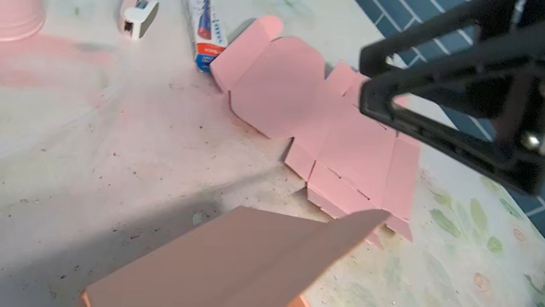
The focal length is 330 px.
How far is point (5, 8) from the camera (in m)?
0.331
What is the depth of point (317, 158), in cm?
43.7
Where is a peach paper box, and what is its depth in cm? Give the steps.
Pixel: (356, 162)
Endpoints: (245, 31), (409, 222)
Apparent size = sqrt((409 - 245)^2 + (222 - 31)^2) = 252 px
Physical size ≈ 33.3 cm
Distance = focal length * physical size / apparent size = 330 * 33.3 / 252 = 43.6 cm
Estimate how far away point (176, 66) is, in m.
0.431
